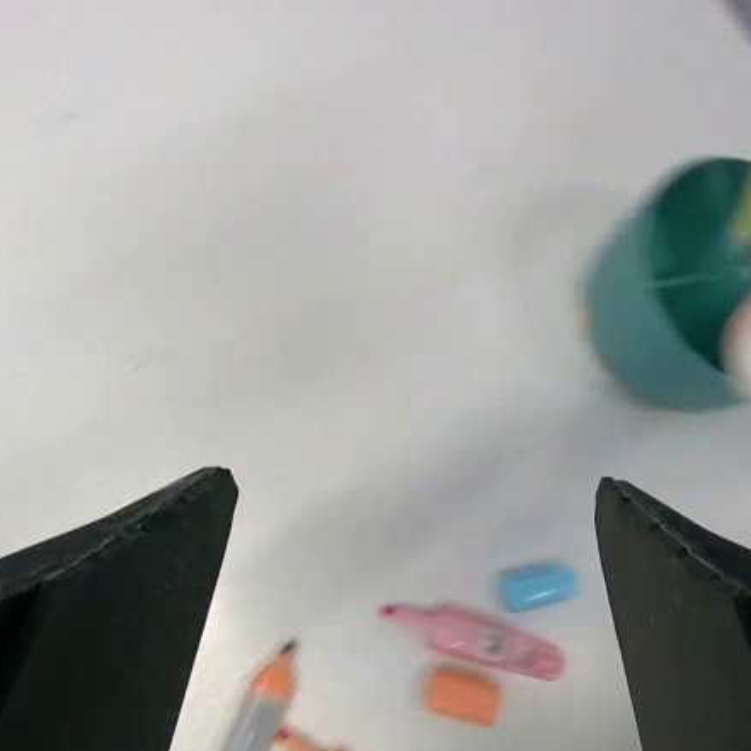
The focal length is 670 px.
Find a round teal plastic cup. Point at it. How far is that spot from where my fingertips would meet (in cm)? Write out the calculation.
Where the fingertips would meet: at (410, 489), depth: about 14.9 cm
Round teal plastic cup: at (636, 324), depth: about 40.2 cm
Ahead = object depth - fingertip depth = 40.2 - 14.9 = 25.3 cm
Right of the fingertips: about 12.5 cm
Down from the fingertips: about -7.1 cm
Total distance = sqrt(ahead^2 + right^2 + down^2) = sqrt(25.3^2 + 12.5^2 + (-7.1)^2) = 29.1 cm
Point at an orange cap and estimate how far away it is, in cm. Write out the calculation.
Position in the image: (458, 693)
Opposite edges: (428, 685), (498, 705)
Size in the image = sqrt((498 - 428)^2 + (705 - 685)^2) = 73 px
Actual size: about 4.2 cm
Distance from the camera = focal length * actual size / size in the image = 670 * 4.2 / 73 = 38.5 cm
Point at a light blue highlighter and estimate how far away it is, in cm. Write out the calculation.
Position in the image: (549, 583)
Opposite edges: (498, 594), (574, 575)
Size in the image = sqrt((574 - 498)^2 + (594 - 575)^2) = 78 px
Actual size: about 4.8 cm
Distance from the camera = focal length * actual size / size in the image = 670 * 4.8 / 78 = 41.2 cm
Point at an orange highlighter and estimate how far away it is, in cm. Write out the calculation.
Position in the image: (251, 739)
Opposite edges: (232, 724), (272, 741)
Size in the image = sqrt((272 - 232)^2 + (741 - 724)^2) = 43 px
Actual size: about 2.4 cm
Distance from the camera = focal length * actual size / size in the image = 670 * 2.4 / 43 = 37.4 cm
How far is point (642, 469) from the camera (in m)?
0.45
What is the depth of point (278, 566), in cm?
38.7
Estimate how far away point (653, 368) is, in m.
0.41
